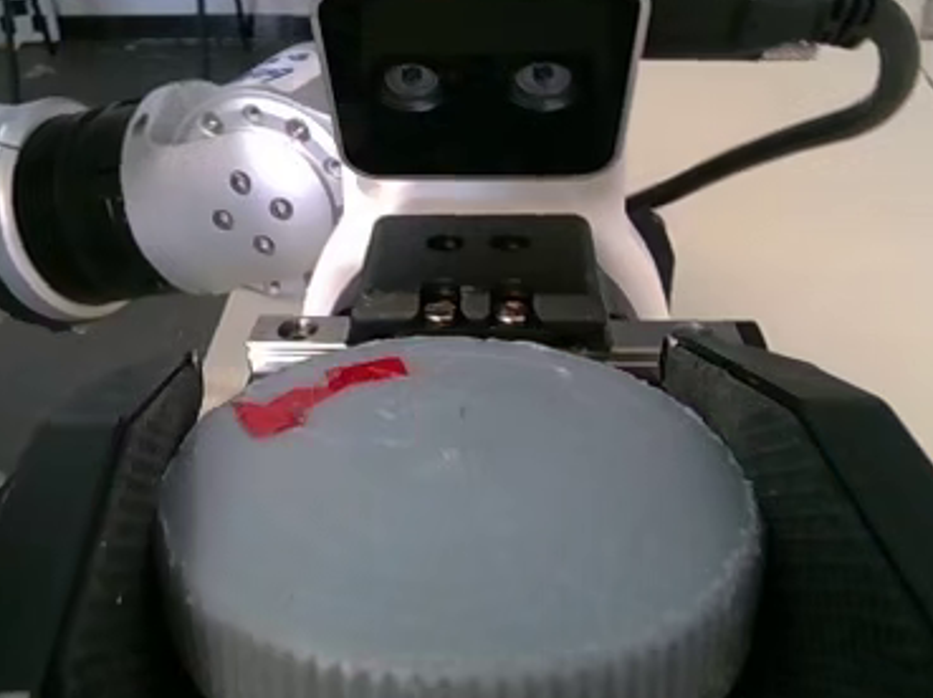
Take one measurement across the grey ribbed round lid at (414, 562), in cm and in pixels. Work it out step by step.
Real span ≈ 4.3 cm
Opposite edges: (165, 562), (759, 562)
Apparent span = 759 − 165 = 594 px
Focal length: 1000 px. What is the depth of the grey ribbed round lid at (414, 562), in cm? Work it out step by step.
Distance = focal length × real span ÷ apparent span = 1000 × 4.3 ÷ 594 = 7.2 cm
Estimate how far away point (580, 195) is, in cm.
15.4
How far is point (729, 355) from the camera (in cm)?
9.4
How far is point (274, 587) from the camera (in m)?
0.07
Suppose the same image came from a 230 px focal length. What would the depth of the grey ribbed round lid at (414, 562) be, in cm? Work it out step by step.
Distance = focal length × real span ÷ apparent span = 230 × 4.3 ÷ 594 = 1.7 cm
